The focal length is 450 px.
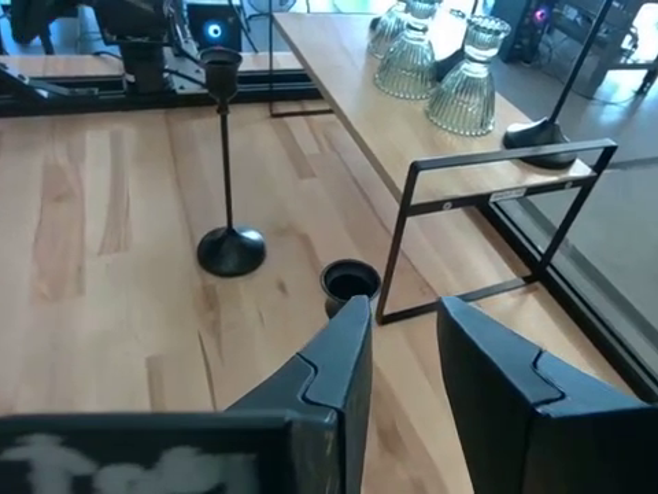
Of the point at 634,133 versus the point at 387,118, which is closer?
the point at 387,118

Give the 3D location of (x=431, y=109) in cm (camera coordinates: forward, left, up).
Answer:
(42.3, -9.9, 13.3)

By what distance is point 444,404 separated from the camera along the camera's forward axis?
0.37 m

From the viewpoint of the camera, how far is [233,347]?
0.40 m

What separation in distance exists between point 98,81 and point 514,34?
321.6 cm

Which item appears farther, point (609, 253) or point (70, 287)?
point (609, 253)

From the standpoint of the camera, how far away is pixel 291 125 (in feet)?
2.19

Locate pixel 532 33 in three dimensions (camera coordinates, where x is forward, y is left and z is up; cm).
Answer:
(309.9, -148.3, 155.5)

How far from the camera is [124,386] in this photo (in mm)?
365

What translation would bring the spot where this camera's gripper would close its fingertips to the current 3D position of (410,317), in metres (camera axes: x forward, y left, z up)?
(0.326, -0.060, -0.051)

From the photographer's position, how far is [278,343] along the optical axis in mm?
403

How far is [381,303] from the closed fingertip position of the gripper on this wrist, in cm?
31.6

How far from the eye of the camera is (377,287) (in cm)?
24.0

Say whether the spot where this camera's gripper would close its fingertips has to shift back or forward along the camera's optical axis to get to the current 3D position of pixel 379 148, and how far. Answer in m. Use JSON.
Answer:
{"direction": "forward", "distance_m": 0.267}

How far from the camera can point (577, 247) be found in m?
1.84

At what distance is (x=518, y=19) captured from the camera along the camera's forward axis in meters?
3.00

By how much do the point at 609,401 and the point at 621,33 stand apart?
11.744 feet

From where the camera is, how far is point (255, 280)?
45.2 cm

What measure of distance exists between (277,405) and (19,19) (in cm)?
47.6

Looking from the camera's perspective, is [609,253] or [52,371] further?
[609,253]

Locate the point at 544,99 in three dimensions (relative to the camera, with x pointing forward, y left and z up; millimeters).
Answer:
(2854, -1448, 989)

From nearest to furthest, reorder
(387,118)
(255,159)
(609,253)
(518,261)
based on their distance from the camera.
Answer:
(387,118) < (518,261) < (255,159) < (609,253)

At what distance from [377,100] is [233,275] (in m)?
0.22

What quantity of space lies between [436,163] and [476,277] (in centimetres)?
21.4

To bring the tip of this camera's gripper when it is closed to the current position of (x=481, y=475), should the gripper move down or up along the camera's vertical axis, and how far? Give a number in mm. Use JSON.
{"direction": "down", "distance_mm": 23}

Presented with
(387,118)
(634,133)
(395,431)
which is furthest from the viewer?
(634,133)
